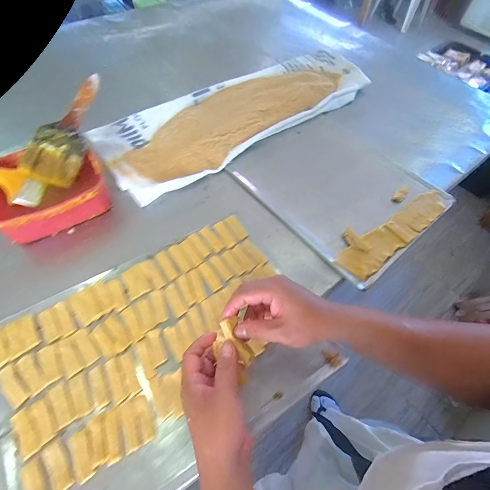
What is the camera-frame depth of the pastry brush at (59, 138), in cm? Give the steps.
Opposite edges: (98, 74), (38, 180)
Physical size across the line of sight ≈ 23.5 cm
Apparent size = √((98 − 38)² + (180 − 74)²) = 122 px
Focal length ≈ 290 px
Distance from the camera = focal length × physical size / apparent size = 290 × 23.5 / 122 = 55.9 cm
